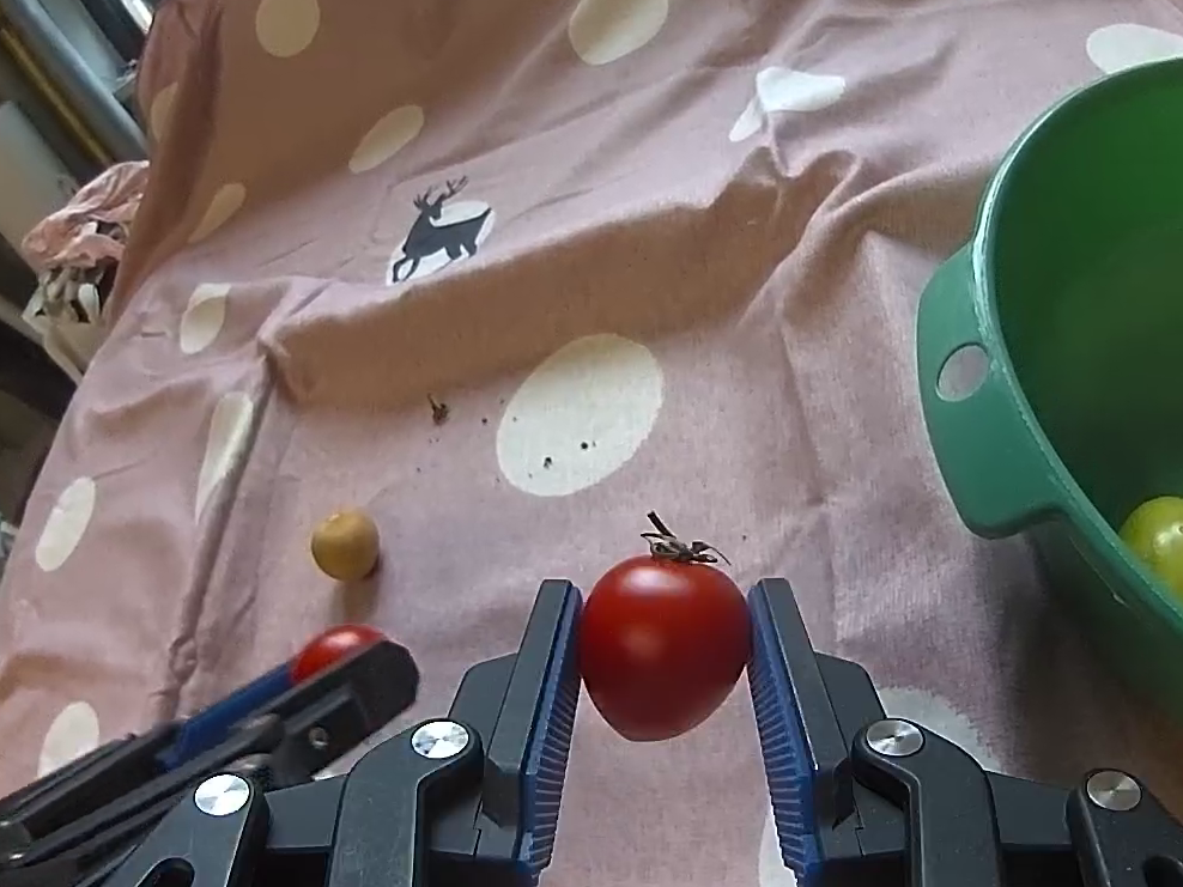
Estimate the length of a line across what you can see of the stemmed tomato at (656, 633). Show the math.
Physical size ≈ 2.8 cm
Opposite edges: (594, 584), (730, 692)
Apparent size = √((730 − 594)² + (692 − 584)²) = 174 px
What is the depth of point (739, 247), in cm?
27.4
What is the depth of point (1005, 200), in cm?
15.9
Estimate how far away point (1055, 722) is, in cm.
14.1
